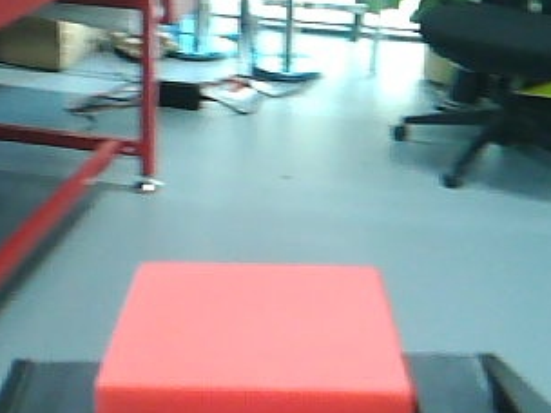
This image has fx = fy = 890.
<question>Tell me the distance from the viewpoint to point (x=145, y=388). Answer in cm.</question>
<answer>8.9 centimeters.</answer>
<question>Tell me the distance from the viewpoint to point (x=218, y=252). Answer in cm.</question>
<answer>224.3 centimeters.</answer>
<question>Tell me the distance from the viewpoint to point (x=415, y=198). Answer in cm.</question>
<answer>257.5 centimeters.</answer>
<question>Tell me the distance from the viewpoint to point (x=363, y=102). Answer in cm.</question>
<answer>332.0 centimeters.</answer>
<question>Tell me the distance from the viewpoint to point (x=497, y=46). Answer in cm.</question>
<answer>247.4 centimeters.</answer>
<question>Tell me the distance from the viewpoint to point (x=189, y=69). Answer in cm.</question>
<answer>357.1 centimeters.</answer>
